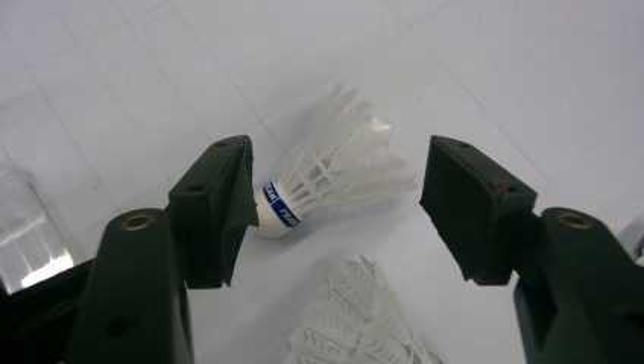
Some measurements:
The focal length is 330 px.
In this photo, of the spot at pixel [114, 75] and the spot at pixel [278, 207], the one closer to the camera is the spot at pixel [278, 207].
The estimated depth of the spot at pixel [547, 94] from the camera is 21.8cm.
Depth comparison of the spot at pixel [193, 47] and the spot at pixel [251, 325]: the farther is the spot at pixel [193, 47].
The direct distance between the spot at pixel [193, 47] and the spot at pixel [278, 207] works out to 12.0cm.
